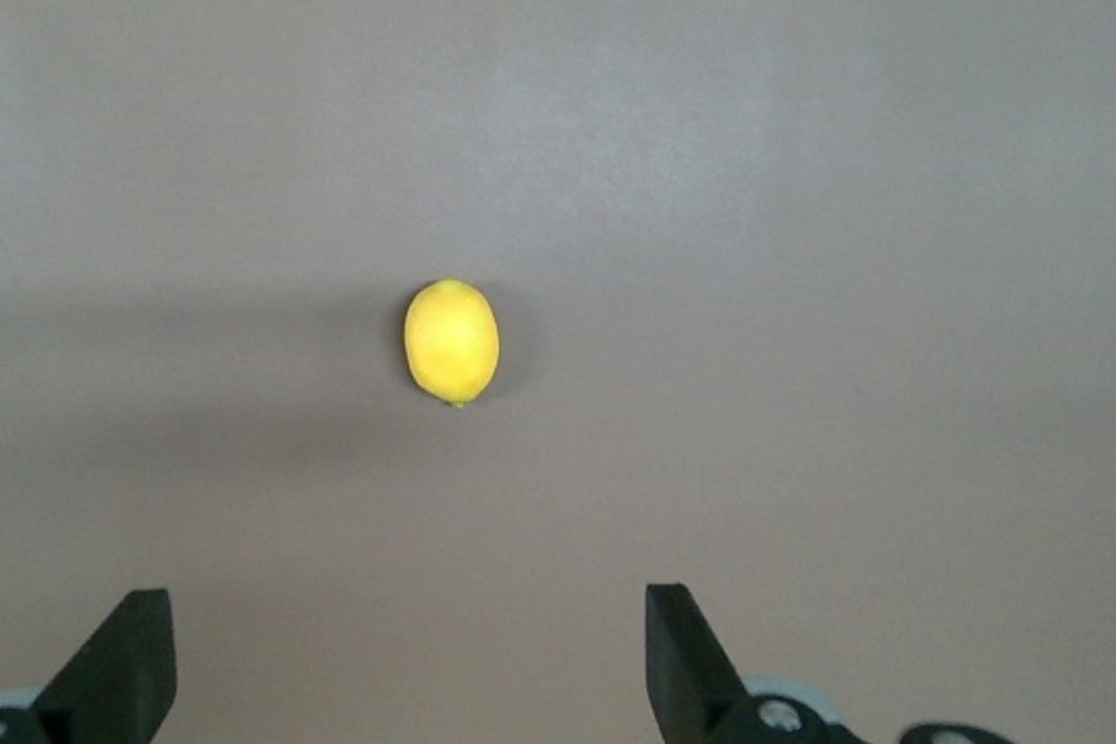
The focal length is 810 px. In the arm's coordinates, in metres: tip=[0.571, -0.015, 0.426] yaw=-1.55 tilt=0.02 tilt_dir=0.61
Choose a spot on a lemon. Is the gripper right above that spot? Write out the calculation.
Lemon: at (452, 343)
Spot straight below the gripper: (447, 340)
Gap right in the picture ≈ 0.004 m
Gap up in the picture ≈ -0.002 m
Picture right, in the arm's axes = (cos(yaw), sin(yaw)) = (cos(-1.55), sin(-1.55)) = (0.021, -1.000)
Picture up, in the arm's axes = (-sin(yaw), cos(yaw)) = (1.000, 0.021)
Move = gap right · picture right + gap up · picture up = 0.004 · (0.021, -1.000) + (-0.002) · (1.000, 0.021) = (-0.002, -0.004) m
Target = tip + move = (0.571, -0.015) + (-0.002, -0.004) = (0.569, -0.019) m
Distance to move = √((-0.002)² + (-0.004)²) = 0.004 m
Lined up (within 0.02 m)? 0.004 < 0.02, so yes
